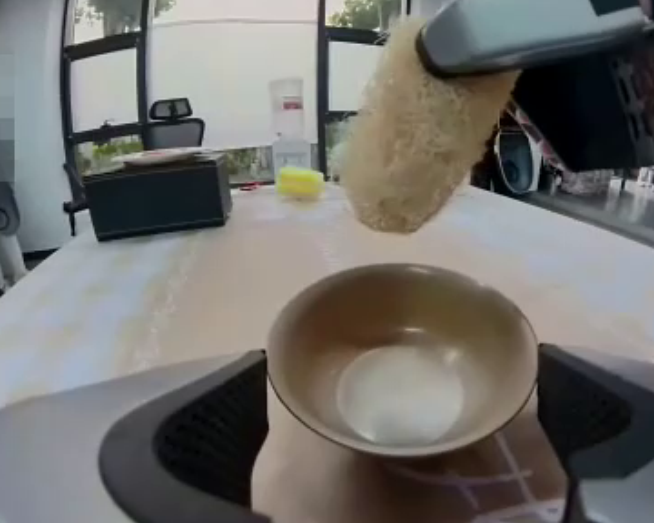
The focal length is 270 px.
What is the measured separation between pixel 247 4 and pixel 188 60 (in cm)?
79.4

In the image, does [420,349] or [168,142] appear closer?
[420,349]

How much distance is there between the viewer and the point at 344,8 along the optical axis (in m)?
2.122

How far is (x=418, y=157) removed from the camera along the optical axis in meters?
0.100

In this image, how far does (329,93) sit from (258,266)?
9.168 ft

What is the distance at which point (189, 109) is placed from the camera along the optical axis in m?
2.050

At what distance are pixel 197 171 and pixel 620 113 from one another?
17.72 inches

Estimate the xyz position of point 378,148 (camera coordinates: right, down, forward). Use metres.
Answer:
(0.020, -0.047, 0.106)

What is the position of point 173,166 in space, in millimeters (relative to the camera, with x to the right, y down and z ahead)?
(-224, -127, 372)

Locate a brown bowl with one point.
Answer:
[404,380]

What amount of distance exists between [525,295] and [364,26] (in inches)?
125.91

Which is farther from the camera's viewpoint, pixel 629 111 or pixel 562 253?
pixel 562 253

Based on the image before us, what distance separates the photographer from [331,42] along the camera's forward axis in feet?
7.451

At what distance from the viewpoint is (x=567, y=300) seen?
17.3 centimetres

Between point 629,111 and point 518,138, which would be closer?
point 629,111

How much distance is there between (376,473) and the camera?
106 millimetres

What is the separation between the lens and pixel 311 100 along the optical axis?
2.535m

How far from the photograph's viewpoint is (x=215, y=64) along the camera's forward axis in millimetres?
2281
